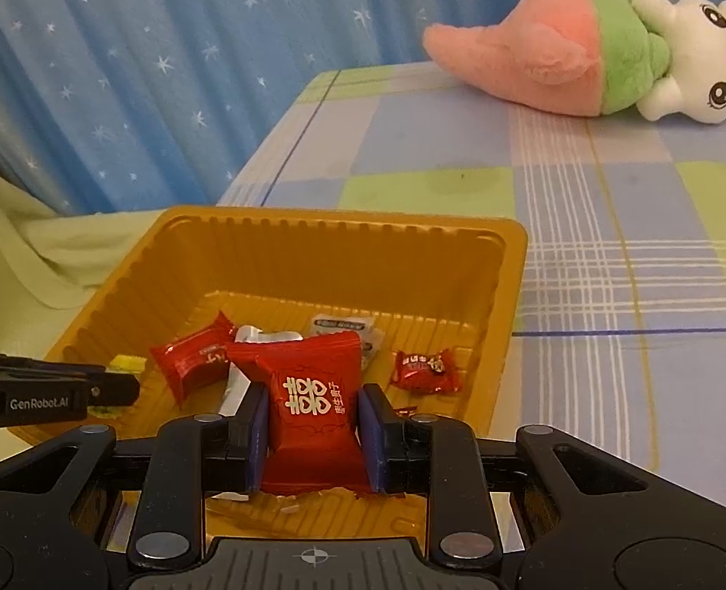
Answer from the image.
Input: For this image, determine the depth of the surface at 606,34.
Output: Its depth is about 36.7 cm.
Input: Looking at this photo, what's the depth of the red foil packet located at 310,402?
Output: The depth is 13.7 cm.
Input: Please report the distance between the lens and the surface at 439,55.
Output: Depth: 51.4 cm.
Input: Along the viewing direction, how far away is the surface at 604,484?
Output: The camera is 7.6 cm from the surface at 604,484.
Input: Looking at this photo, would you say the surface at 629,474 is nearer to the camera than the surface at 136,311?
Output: yep
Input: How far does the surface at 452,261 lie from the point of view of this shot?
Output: It's roughly 30.8 cm from the lens.
